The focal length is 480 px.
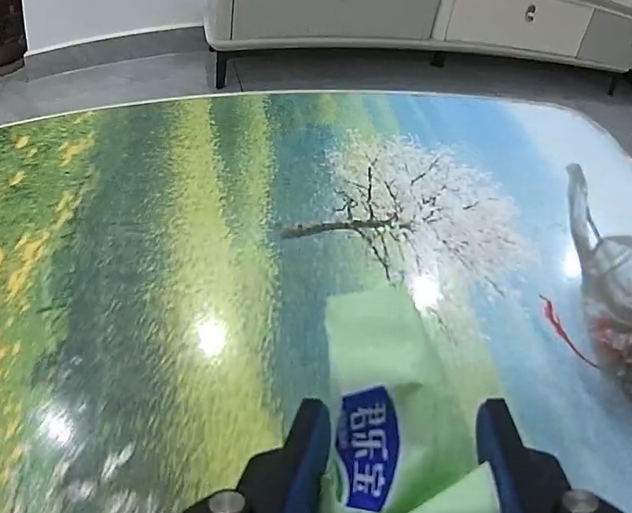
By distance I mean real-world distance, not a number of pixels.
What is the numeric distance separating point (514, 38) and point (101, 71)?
4.306ft

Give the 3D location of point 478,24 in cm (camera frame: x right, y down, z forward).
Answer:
(46.6, -72.2, 130.0)

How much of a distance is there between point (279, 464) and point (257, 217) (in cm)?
13.9

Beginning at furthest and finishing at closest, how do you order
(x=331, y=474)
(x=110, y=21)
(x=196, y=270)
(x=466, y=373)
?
(x=110, y=21) → (x=196, y=270) → (x=466, y=373) → (x=331, y=474)

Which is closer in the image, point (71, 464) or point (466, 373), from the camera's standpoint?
point (71, 464)

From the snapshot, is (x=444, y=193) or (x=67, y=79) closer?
(x=444, y=193)

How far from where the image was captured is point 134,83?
1276mm

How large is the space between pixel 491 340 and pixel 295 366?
3.03 inches

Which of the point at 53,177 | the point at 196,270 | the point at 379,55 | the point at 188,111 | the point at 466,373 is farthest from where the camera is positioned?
the point at 379,55

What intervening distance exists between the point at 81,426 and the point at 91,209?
10.9 cm

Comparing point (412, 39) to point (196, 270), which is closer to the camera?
point (196, 270)

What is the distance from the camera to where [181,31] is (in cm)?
137.5

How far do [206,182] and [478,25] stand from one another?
137.1cm

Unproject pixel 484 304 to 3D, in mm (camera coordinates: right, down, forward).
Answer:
(69, 20, 190)

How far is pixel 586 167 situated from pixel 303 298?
0.213 meters

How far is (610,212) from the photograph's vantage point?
9.64 inches

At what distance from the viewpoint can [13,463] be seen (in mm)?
130

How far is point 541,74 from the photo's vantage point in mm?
1624

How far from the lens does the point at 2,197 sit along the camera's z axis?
218 millimetres

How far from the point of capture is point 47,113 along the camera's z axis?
116.5 cm

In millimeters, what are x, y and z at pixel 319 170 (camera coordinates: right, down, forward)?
(1, -43, 243)

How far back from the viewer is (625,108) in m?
1.564

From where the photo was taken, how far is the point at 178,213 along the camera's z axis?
0.215m
